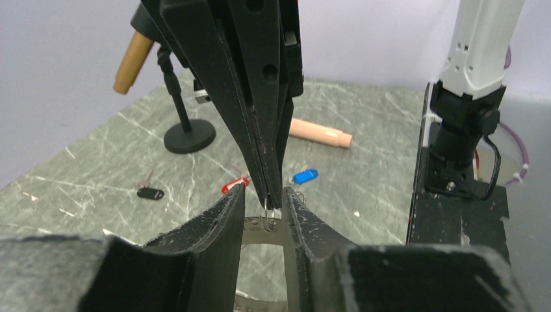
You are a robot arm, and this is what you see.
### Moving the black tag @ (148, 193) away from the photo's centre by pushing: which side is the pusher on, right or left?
right

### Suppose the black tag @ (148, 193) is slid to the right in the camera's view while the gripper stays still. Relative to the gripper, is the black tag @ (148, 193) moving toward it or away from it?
toward it

